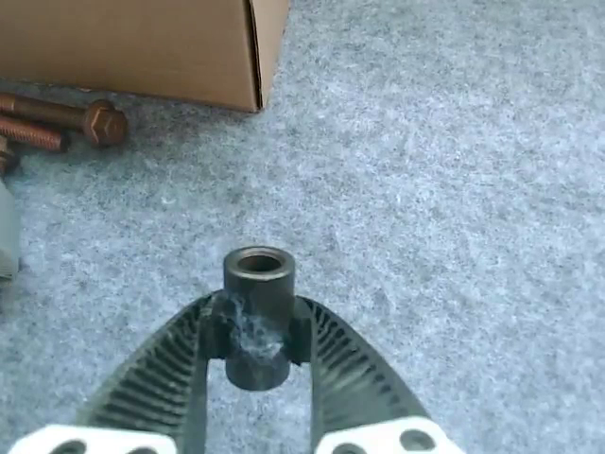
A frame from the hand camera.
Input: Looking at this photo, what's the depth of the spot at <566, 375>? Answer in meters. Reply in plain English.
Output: Relative to the camera, the spot at <566, 375> sits at a depth of 0.152m.
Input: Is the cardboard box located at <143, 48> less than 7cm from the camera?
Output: No.
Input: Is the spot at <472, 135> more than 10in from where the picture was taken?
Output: No.
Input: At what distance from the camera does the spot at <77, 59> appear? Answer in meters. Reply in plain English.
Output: The distance from the camera to the spot at <77, 59> is 0.166m.
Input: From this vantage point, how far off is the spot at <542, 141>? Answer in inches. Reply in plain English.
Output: Looking through the camera, the spot at <542, 141> is about 7.4in away.
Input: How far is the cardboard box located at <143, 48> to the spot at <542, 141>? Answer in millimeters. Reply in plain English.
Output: A straight line from the cardboard box located at <143, 48> to the spot at <542, 141> would be 167mm long.
